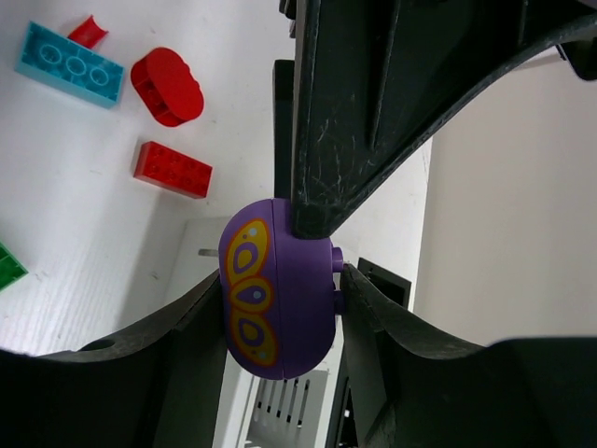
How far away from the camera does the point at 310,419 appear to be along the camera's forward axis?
297mm

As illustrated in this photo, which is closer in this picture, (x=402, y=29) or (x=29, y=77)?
(x=402, y=29)

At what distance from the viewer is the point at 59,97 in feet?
0.905

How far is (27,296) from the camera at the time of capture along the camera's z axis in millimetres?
260

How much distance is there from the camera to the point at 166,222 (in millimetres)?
338

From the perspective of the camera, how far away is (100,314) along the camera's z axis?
0.295m

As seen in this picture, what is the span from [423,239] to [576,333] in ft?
0.968

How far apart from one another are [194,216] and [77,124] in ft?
0.407

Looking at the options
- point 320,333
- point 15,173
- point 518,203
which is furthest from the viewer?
point 518,203

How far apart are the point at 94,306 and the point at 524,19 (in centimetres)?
32.0

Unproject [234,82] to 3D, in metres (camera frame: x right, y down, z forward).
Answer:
(-0.071, -0.156, 0.397)

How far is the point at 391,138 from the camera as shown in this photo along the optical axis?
0.111 metres

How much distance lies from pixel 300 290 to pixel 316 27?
7.9cm

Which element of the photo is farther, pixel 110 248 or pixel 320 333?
pixel 110 248

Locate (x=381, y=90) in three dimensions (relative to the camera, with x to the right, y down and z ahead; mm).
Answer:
(23, -38, 103)

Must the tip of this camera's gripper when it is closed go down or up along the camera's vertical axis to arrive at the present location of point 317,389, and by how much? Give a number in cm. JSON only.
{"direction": "down", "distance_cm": 11.5}

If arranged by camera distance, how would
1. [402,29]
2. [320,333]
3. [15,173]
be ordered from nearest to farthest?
[402,29], [320,333], [15,173]

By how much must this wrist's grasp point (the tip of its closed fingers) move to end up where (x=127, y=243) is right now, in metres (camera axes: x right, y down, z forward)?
(-0.142, -0.005, 0.163)

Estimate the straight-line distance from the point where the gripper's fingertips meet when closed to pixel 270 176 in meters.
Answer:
0.296

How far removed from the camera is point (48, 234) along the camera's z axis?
0.270m

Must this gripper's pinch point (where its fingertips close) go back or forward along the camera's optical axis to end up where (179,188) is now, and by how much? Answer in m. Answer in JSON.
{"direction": "forward", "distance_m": 0.179}

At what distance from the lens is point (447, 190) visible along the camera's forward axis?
2.468 ft

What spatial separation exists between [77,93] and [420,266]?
25.58 inches

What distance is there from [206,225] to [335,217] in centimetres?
23.1

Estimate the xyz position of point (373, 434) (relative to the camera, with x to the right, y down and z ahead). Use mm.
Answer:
(17, 47, 83)

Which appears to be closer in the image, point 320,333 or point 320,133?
point 320,133

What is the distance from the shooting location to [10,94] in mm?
255
